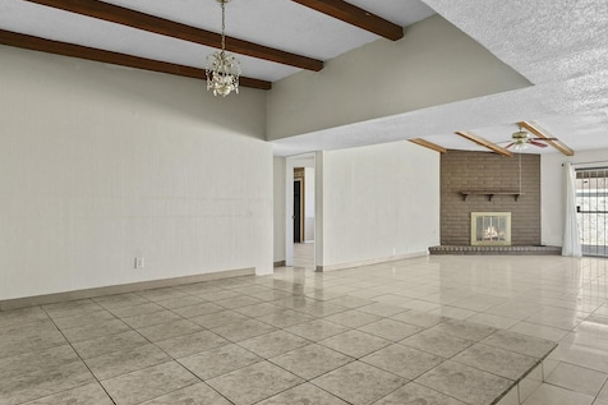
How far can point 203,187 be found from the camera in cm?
569

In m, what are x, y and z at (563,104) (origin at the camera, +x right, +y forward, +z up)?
(2.62, 3.62, 0.99)

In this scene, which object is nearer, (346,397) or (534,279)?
(346,397)

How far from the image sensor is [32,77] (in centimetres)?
456

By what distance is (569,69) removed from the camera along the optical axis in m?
2.81

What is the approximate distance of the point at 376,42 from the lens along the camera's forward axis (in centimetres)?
428

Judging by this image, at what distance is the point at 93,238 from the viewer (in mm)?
4881

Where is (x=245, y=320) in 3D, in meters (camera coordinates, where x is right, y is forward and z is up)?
(-0.54, 3.76, -1.12)

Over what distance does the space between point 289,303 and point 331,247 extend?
2.77m

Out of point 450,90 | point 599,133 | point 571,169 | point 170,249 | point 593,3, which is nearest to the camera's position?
point 593,3

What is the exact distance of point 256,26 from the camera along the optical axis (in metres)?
3.98

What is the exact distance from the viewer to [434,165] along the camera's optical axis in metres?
9.55

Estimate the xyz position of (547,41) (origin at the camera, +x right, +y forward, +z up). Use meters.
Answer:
(1.62, 2.41, 1.07)

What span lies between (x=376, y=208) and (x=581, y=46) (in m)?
5.67

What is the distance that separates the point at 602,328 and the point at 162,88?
575 cm

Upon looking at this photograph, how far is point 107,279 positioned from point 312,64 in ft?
12.0

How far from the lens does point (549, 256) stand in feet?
28.9

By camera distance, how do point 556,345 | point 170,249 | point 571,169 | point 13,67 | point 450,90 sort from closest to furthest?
point 556,345, point 450,90, point 13,67, point 170,249, point 571,169

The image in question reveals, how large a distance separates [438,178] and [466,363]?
777cm

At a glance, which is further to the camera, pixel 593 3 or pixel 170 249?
pixel 170 249

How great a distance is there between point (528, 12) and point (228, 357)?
2.96m

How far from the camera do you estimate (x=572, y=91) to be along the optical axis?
3.26 metres
